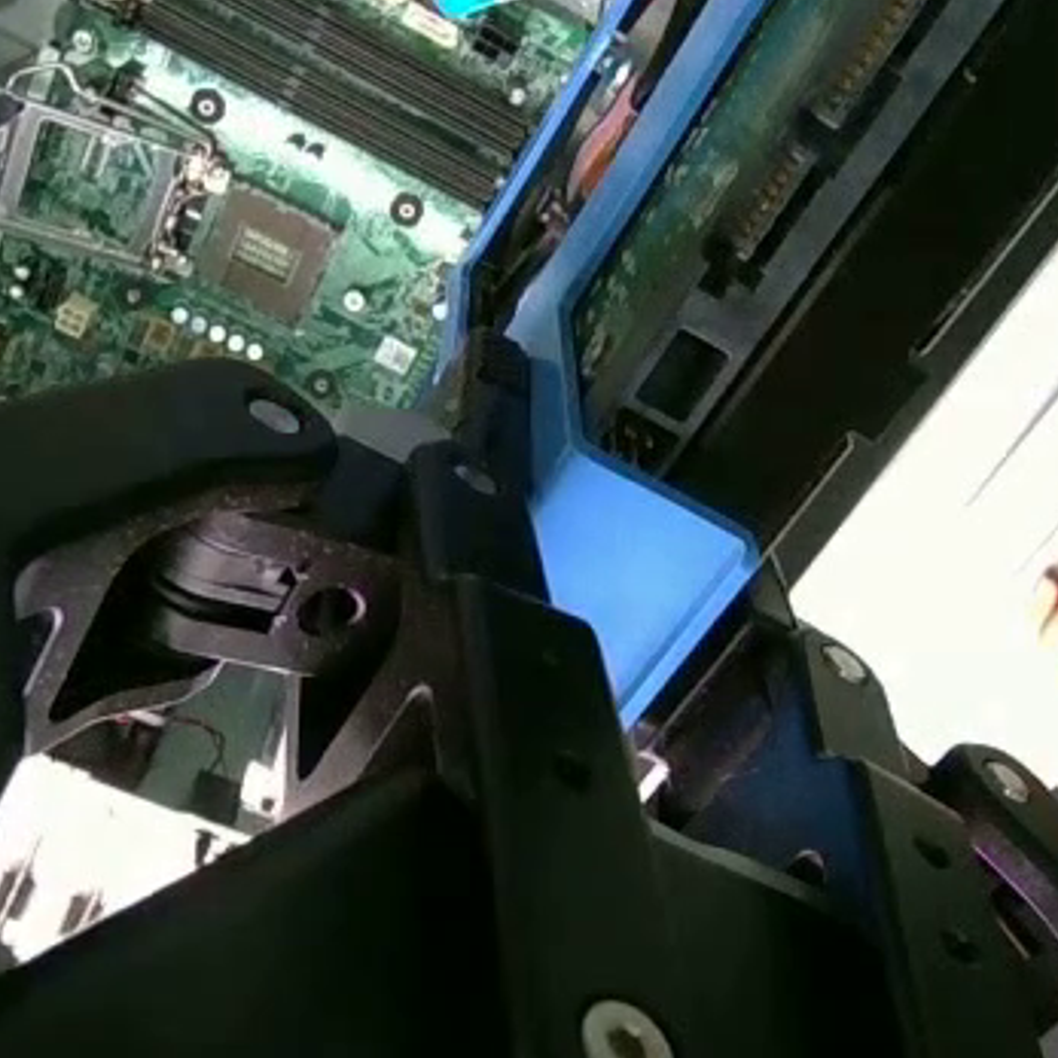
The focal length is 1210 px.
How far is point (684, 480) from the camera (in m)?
0.138
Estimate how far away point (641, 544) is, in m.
0.130
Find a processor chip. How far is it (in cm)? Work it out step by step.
Position in the image: (263, 251)
Endpoints: (211, 230), (319, 279)
Apparent span = sqrt((319 - 211)**2 + (279 - 230)**2) = 119 px
True span ~ 4.1 cm
Depth = focal length * true span / apparent span = 1210 * 4.1 / 119 = 41.7 cm
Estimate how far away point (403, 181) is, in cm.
41.8
